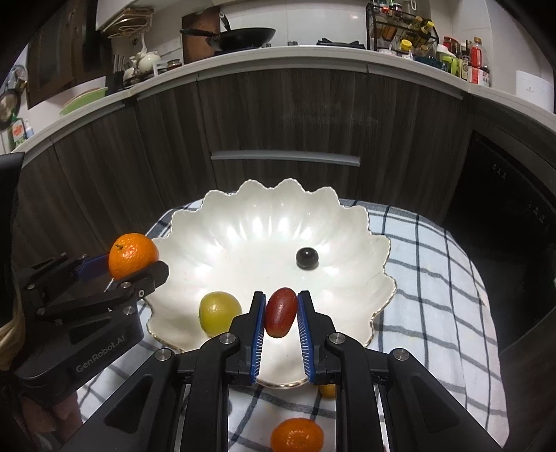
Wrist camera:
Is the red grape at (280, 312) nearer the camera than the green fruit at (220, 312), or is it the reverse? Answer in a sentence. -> In the depth comparison of the red grape at (280, 312) and the green fruit at (220, 312), the closer one is the red grape.
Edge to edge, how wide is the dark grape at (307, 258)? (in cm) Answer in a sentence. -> Side to side, the width of the dark grape at (307, 258) is about 2.9cm.
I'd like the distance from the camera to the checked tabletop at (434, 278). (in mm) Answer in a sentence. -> The camera is separated from the checked tabletop at (434, 278) by 246mm.
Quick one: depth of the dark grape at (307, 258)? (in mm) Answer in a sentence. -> The range from the camera to the dark grape at (307, 258) is 265mm.
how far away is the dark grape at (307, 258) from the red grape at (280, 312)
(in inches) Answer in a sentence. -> The actual distance between the red grape at (280, 312) and the dark grape at (307, 258) is close to 6.5in.
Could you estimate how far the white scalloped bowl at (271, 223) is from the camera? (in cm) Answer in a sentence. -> The white scalloped bowl at (271, 223) is at a depth of 32.7cm.
